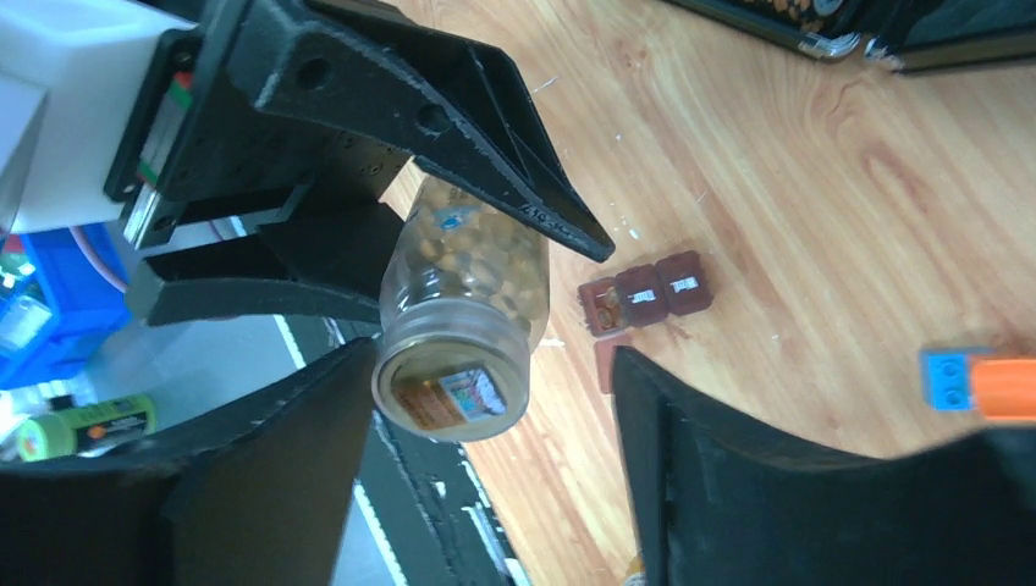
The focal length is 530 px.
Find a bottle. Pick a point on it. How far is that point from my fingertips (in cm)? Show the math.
Where the fingertips would meet: pixel (491, 353), depth ~ 14.9 cm
Bottle: pixel (466, 286), depth ~ 13.5 cm
Ahead = object depth - fingertip depth = 13.5 - 14.9 = -1.4 cm
Right of the fingertips ~ -0.6 cm
Down from the fingertips ~ -1.9 cm
Distance = sqrt(ahead**2 + right**2 + down**2) = sqrt((-1.4)**2 + (-0.6)**2 + (-1.9)**2) = 2.4 cm
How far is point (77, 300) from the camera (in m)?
0.55
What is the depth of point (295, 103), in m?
0.11
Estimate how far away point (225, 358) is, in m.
0.56
